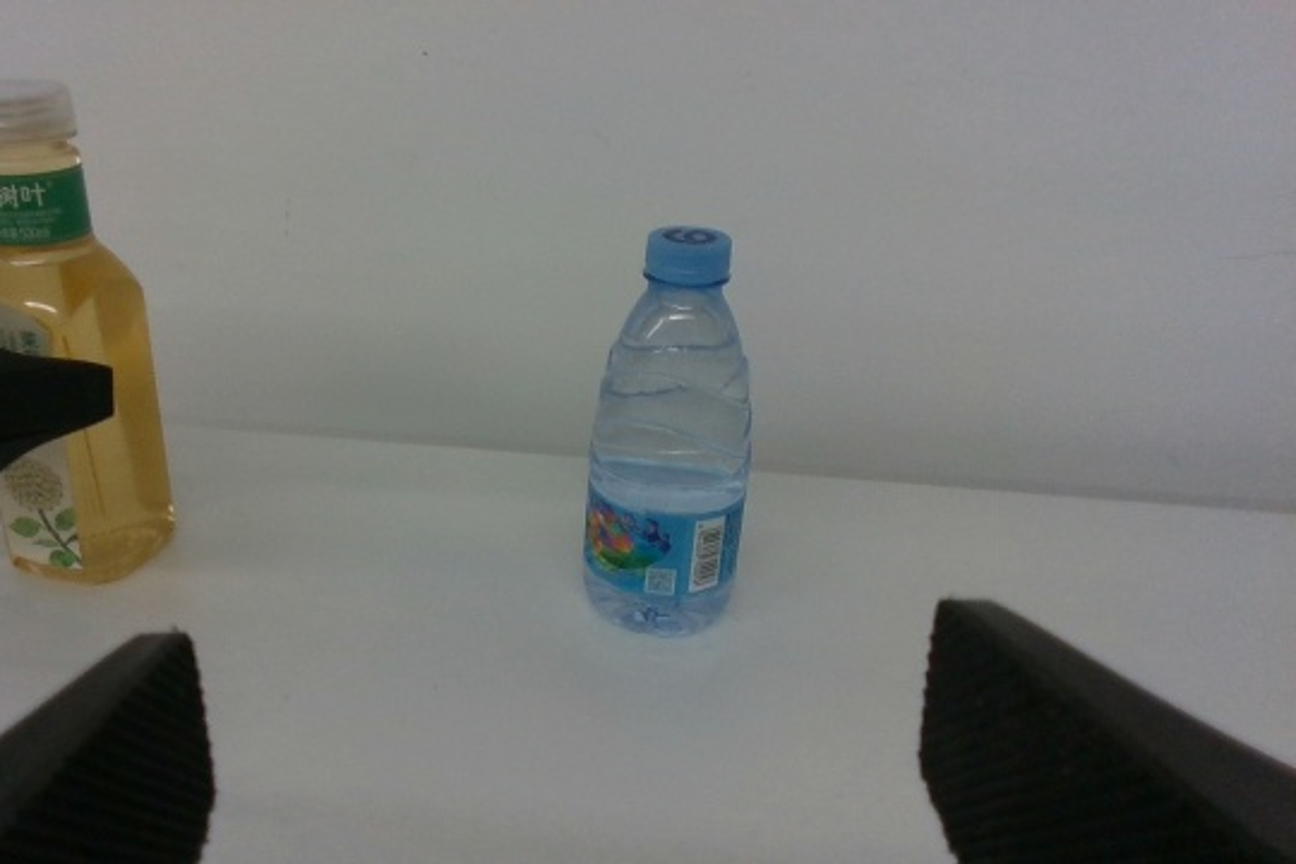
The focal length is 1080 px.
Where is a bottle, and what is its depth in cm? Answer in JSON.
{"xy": [51, 289], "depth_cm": 42.9}
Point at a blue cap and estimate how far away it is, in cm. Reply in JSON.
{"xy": [685, 250], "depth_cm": 42.4}
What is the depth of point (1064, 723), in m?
0.090
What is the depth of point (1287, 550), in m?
0.570
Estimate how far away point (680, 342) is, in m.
0.432
